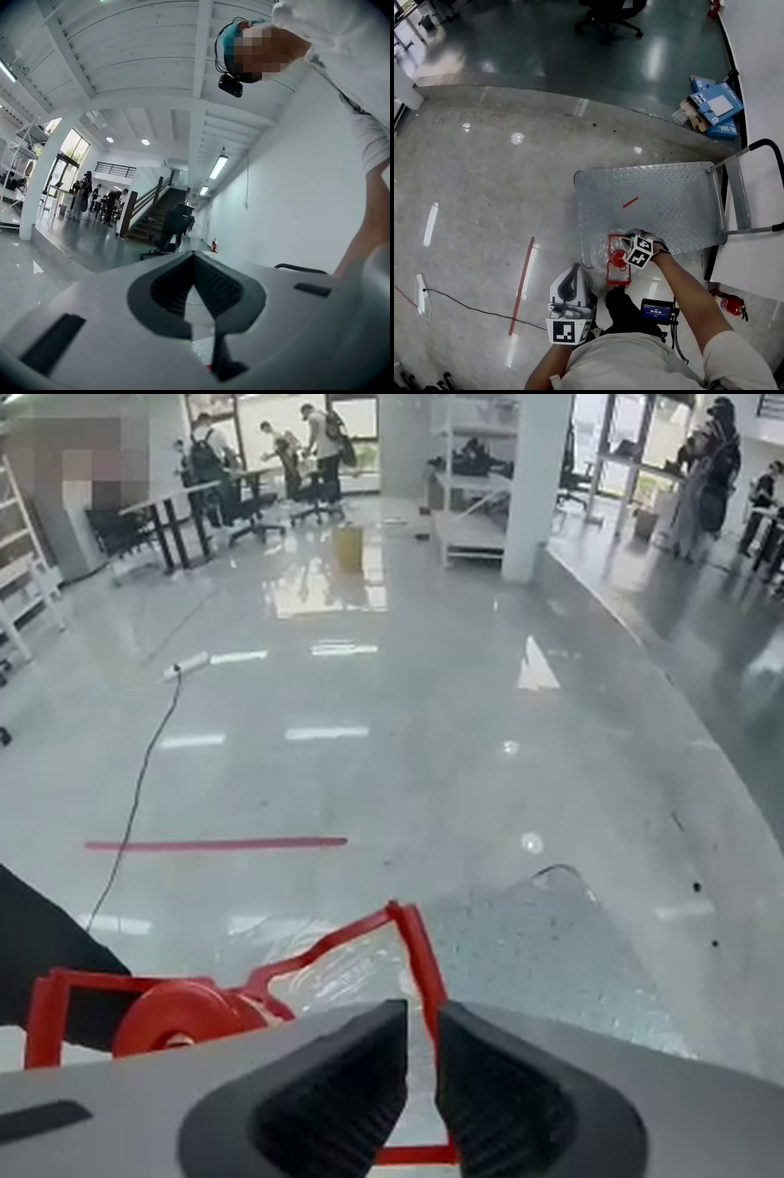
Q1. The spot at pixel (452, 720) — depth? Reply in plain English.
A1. 1.32 m from the camera.

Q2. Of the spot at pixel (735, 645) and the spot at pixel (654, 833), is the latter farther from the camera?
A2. no

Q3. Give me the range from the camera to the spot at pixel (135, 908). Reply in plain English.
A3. Maybe 0.88 m.

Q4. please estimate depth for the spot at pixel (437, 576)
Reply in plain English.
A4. It's about 2.41 m away.

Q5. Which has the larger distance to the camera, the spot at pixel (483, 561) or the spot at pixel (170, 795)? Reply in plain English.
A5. The farther one is the spot at pixel (483, 561).

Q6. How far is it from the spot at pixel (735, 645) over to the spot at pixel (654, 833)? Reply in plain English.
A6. Approximately 1.24 m.

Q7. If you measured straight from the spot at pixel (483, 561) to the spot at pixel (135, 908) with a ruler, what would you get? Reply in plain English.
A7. They're about 3.03 m apart.

